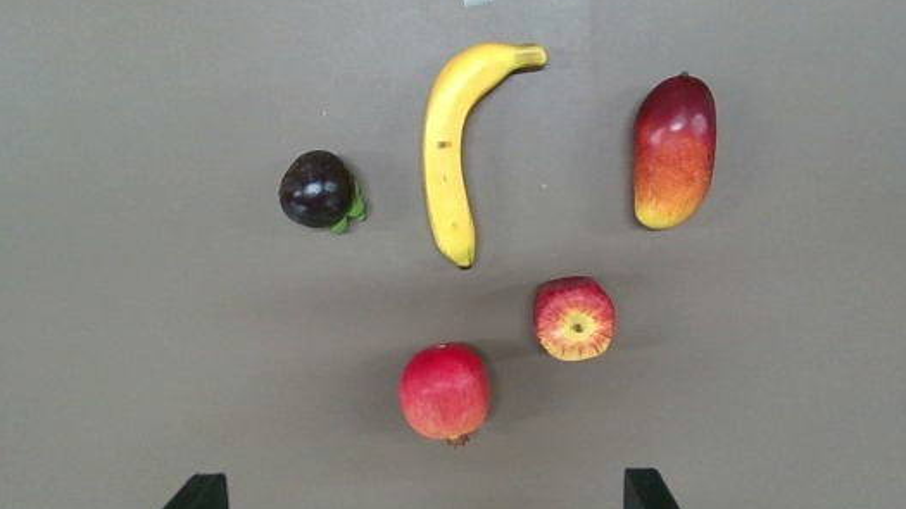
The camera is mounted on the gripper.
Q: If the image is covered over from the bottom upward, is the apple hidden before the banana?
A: Yes
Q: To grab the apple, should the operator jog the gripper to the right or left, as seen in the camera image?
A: Right
